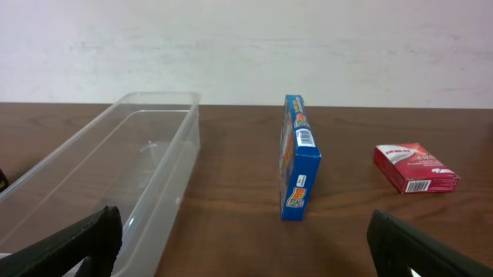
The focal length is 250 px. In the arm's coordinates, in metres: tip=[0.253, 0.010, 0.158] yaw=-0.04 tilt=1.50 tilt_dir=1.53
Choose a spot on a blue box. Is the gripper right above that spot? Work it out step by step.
Blue box: pixel (300, 157)
Where the gripper would land: below the picture
Error right in the picture ~ 0.054 m
Error up in the picture ~ 0.152 m
Picture right, in the arm's axes = (cos(yaw), sin(yaw)) = (cos(-0.04), sin(-0.04)) = (0.999, -0.040)
Picture up, in the arm's axes = (-sin(yaw), cos(yaw)) = (0.040, 0.999)
Move = error right * picture right + error up * picture up = 0.054 * (0.999, -0.040) + 0.152 * (0.040, 0.999) = (0.060, 0.150) m
Goal = tip + move = (0.253, 0.010) + (0.060, 0.150) = (0.313, 0.160) m
Distance to move = sqrt(0.060**2 + 0.150**2) = 0.162 m
Lined up (within 0.02 m)? 0.162 >= 0.02, so no
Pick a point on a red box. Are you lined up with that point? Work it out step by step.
Red box: pixel (418, 174)
Where the gripper would land: below the picture
Error right in the picture ~ 0.224 m
Error up in the picture ~ 0.202 m
Picture right, in the arm's axes = (cos(yaw), sin(yaw)) = (cos(-0.04), sin(-0.04)) = (0.999, -0.040)
Picture up, in the arm's axes = (-sin(yaw), cos(yaw)) = (0.040, 0.999)
Move = error right * picture right + error up * picture up = 0.224 * (0.999, -0.040) + 0.202 * (0.040, 0.999) = (0.232, 0.193) m
Goal = tip + move = (0.253, 0.010) + (0.232, 0.193) = (0.485, 0.203) m
Distance to move = sqrt(0.232**2 + 0.193**2) = 0.302 m
Lined up (within 0.02 m)? 0.302 >= 0.02, so no
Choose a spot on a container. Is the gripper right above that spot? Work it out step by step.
Container: pixel (120, 166)
Where the gripper would land: below the picture
Error right in the picture ~ -0.210 m
Error up in the picture ~ 0.260 m
Picture right, in the arm's axes = (cos(yaw), sin(yaw)) = (cos(-0.04), sin(-0.04)) = (0.999, -0.040)
Picture up, in the arm's axes = (-sin(yaw), cos(yaw)) = (0.040, 0.999)
Move = error right * picture right + error up * picture up = -0.210 * (0.999, -0.040) + 0.260 * (0.040, 0.999) = (-0.199, 0.268) m
Goal = tip + move = (0.253, 0.010) + (-0.199, 0.268) = (0.054, 0.278) m
Distance to move = sqrt((-0.199)**2 + 0.268**2) = 0.334 m
Lined up (within 0.02 m)? 0.334 >= 0.02, so no
